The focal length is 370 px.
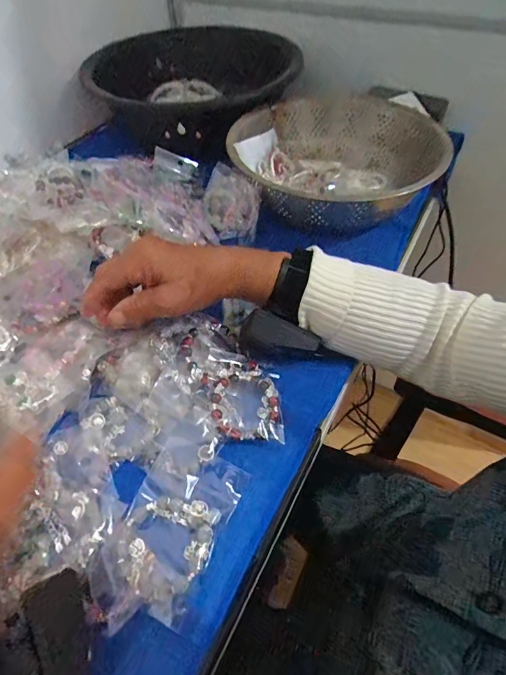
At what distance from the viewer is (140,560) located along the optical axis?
0.822 feet

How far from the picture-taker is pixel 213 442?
0.990 ft

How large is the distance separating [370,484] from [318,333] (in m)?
0.299

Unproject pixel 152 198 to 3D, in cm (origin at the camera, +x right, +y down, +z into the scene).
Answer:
(-12.6, -17.4, 46.7)

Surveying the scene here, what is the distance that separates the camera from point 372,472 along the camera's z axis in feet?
1.800

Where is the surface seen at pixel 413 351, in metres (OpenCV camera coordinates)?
(0.146, 0.013, 0.339)

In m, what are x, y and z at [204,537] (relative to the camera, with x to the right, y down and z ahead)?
(-0.034, 0.141, 0.263)

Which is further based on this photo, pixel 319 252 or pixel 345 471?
pixel 345 471

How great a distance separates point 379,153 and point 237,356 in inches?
16.49

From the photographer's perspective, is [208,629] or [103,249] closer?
[208,629]

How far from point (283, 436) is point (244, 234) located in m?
0.268

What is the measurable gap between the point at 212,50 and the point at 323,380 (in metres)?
0.688

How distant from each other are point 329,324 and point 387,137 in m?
0.374

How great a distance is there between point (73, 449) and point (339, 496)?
0.368 m

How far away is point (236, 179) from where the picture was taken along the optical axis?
451 mm

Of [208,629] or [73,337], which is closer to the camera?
[208,629]

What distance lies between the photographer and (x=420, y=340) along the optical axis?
333 millimetres

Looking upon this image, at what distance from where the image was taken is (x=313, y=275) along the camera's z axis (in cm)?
32.4

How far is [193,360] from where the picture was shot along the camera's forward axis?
33.4 centimetres

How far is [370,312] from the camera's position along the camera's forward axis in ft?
1.076

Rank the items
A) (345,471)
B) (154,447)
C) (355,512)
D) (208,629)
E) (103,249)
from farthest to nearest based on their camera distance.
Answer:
1. (345,471)
2. (355,512)
3. (103,249)
4. (154,447)
5. (208,629)

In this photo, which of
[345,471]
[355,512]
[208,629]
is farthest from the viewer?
[345,471]

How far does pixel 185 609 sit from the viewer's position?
241 millimetres
